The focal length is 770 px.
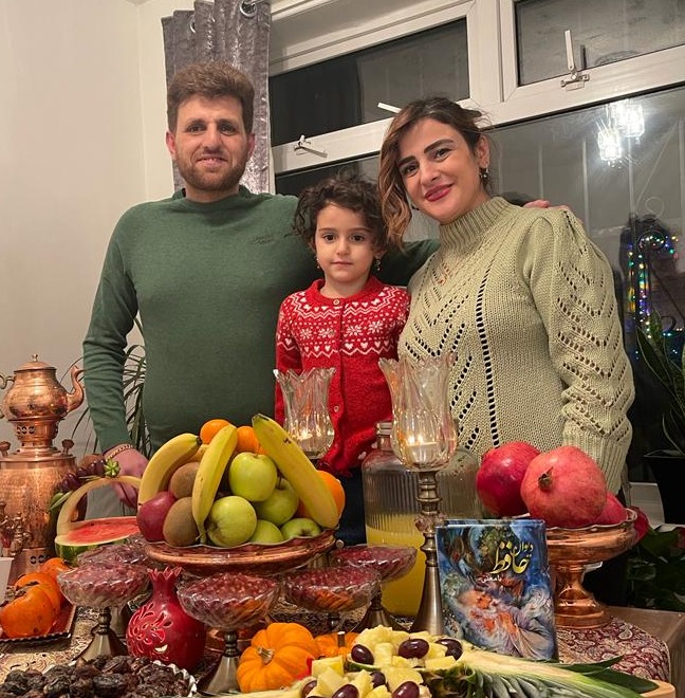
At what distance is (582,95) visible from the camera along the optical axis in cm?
268

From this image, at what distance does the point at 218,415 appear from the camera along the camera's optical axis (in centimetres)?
213

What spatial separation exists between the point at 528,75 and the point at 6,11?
2030 mm

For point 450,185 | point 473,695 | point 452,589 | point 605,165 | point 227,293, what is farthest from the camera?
point 605,165

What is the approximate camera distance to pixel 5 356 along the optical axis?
2.96m

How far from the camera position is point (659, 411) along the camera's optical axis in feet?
8.59

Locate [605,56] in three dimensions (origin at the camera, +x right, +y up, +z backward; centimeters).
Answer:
(90, 101, -266)

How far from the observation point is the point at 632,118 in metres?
2.63

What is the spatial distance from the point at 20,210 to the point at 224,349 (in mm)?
1421

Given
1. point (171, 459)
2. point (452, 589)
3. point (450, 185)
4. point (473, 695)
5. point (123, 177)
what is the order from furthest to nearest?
point (123, 177), point (450, 185), point (171, 459), point (452, 589), point (473, 695)

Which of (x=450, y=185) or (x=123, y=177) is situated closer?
(x=450, y=185)

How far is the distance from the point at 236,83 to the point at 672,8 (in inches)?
59.2

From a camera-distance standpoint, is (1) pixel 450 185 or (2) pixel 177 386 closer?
(1) pixel 450 185

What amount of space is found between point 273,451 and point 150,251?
129 centimetres

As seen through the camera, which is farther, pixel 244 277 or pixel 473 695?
pixel 244 277

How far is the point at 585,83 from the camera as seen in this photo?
2672 mm

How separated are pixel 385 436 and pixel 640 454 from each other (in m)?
1.78

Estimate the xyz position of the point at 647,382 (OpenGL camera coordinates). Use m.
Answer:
(1.04, -0.11, -2.64)

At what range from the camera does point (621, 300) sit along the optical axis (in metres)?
2.68

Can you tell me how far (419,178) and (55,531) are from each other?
1.06 m

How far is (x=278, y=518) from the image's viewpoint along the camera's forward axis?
3.46 feet

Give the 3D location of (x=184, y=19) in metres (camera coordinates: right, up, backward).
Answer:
(-0.66, 1.38, -3.24)

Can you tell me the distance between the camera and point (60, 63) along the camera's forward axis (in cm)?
321
